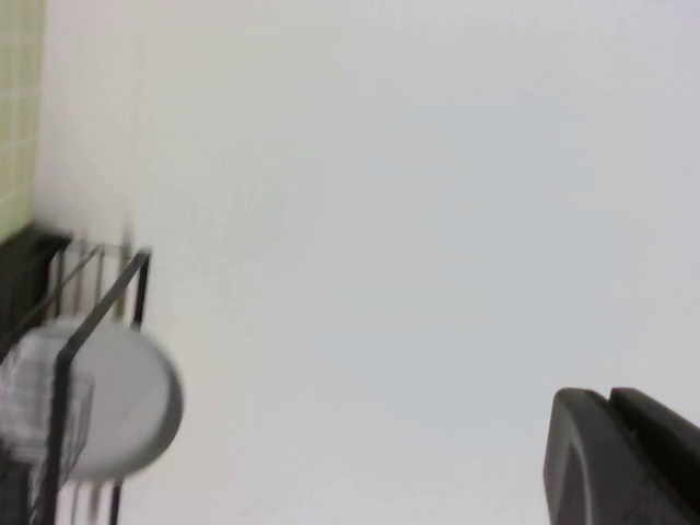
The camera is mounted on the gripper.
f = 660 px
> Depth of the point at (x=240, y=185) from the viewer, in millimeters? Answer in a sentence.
Along the camera's viewing axis, the point at (x=240, y=185) is 750 millimeters out.
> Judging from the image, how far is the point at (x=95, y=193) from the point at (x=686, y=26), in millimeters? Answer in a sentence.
The Euclidean distance from the point at (x=95, y=193) to the point at (x=686, y=26) measures 677 millimeters.
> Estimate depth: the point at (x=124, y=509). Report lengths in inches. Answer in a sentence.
From where the picture was taken, the point at (x=124, y=509) is about 32.8 inches away.
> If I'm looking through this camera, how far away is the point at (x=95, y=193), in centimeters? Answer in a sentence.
The point at (x=95, y=193) lies at roughly 73.9 centimeters from the camera.
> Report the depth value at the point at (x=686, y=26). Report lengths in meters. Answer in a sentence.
The distance between the lens and the point at (x=686, y=26) is 0.730 meters.
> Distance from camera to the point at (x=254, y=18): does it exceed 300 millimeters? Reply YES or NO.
YES
